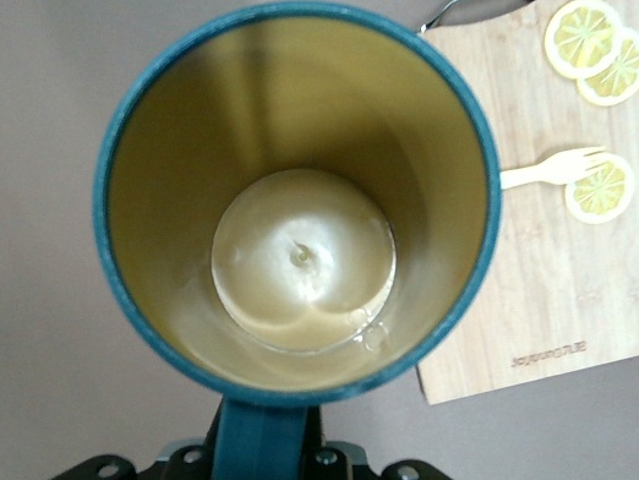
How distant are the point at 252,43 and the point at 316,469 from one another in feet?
0.333

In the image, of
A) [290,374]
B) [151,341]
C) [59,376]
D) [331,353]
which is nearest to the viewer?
[151,341]

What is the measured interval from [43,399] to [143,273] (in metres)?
0.440

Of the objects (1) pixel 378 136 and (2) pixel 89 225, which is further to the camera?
(2) pixel 89 225

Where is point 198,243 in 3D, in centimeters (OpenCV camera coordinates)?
(-4.3, 0.1, 16.8)

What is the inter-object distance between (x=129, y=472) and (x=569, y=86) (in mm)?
427

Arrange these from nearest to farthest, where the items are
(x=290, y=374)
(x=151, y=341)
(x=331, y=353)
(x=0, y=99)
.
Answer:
1. (x=151, y=341)
2. (x=290, y=374)
3. (x=331, y=353)
4. (x=0, y=99)

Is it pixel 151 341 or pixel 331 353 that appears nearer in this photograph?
pixel 151 341

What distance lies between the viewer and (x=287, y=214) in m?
0.182

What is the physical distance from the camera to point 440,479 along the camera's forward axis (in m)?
0.106

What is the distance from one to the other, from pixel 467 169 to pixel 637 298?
43.0 centimetres

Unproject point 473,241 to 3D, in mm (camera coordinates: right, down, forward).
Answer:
(33, 0, 103)

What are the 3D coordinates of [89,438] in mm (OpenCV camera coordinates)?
(-234, 203, 464)

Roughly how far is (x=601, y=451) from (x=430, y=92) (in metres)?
0.523

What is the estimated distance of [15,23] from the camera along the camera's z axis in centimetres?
39.3

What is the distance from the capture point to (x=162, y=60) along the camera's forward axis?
0.103 meters

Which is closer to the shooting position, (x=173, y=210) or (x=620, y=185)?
(x=173, y=210)

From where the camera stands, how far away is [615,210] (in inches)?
16.62

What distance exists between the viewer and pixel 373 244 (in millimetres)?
179

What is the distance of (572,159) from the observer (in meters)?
0.408

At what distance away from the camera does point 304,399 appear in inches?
3.46

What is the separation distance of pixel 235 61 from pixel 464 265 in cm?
7.1

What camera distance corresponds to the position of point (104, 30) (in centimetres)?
39.6
